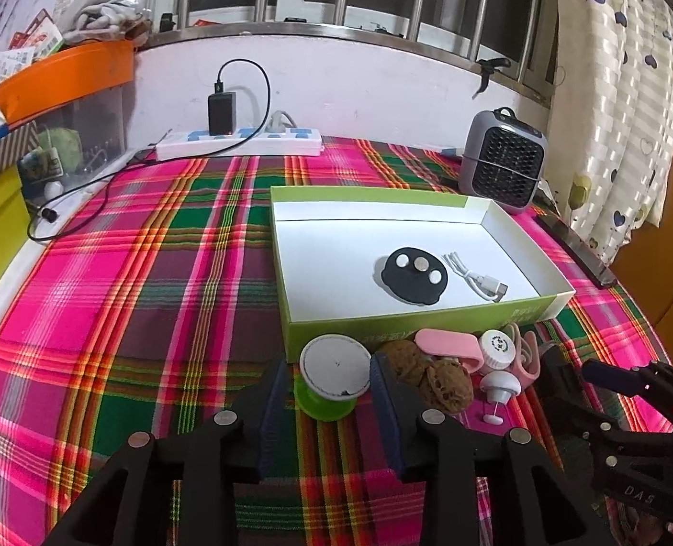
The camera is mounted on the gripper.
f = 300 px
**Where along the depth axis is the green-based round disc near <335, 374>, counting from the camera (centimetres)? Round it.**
12cm.

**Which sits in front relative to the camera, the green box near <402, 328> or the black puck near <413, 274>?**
The green box.

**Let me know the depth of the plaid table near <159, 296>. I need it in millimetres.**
179mm.

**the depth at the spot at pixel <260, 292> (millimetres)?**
194mm.

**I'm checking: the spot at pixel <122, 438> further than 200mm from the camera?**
No.

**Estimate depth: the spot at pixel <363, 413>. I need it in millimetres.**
140mm.

